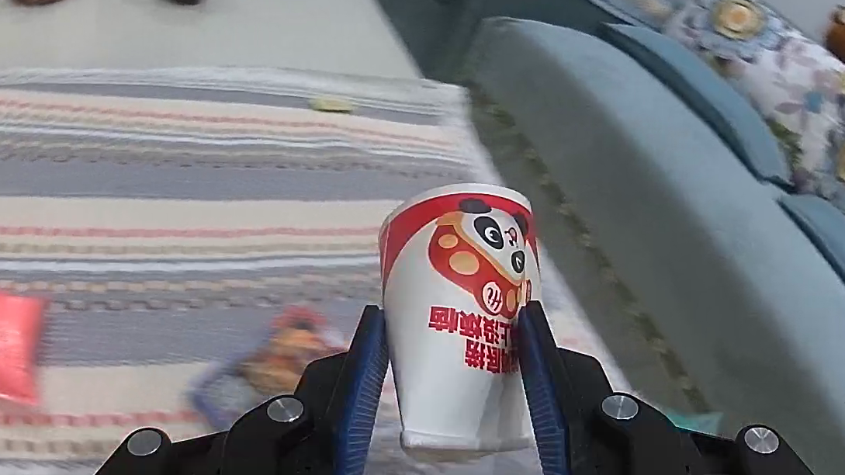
If this image were split down the middle into two tiles, which tile would lack the part of the striped cloth at column 173, row 207, right or left?
Answer:
Right.
Suppose the left side of the image were blacked out. Would the part of the striped cloth at column 173, row 207 be hidden?
Answer:
Yes.
